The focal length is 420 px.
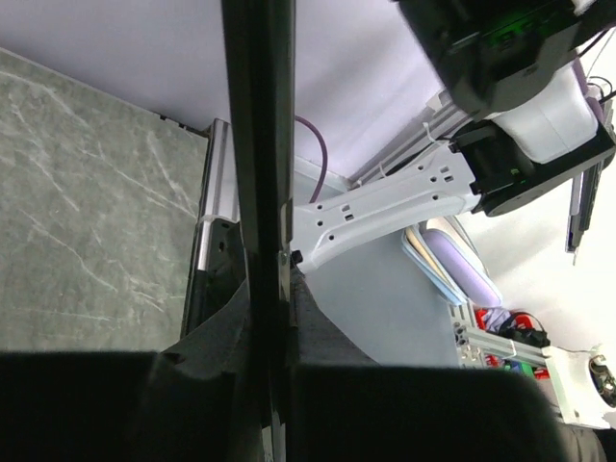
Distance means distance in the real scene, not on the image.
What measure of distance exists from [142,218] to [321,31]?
0.338 metres

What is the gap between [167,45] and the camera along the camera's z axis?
1.811 ft

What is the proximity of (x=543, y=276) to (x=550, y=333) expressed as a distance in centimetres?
74.7

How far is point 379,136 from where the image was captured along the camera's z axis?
2.381ft

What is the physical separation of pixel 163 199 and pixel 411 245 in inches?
17.47

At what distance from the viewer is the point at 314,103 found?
0.655m

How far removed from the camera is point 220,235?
56.1 centimetres

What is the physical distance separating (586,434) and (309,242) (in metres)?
0.891

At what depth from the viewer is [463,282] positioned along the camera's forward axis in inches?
29.33

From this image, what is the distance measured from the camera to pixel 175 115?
25.38 inches

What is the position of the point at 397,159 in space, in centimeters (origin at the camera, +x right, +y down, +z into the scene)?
(15.6, -12.4, 72.6)

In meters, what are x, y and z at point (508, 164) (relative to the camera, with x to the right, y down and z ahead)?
(0.190, -0.063, 0.397)

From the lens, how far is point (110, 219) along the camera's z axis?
1.589 ft

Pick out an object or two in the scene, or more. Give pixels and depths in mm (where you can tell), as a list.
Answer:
- grey marble table (35, 192): 446 mm
- black shaft (259, 144)

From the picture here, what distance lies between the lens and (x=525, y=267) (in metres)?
1.689

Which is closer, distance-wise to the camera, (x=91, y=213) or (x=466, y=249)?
(x=91, y=213)

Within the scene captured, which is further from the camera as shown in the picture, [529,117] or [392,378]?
[529,117]

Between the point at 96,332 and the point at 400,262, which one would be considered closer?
the point at 96,332
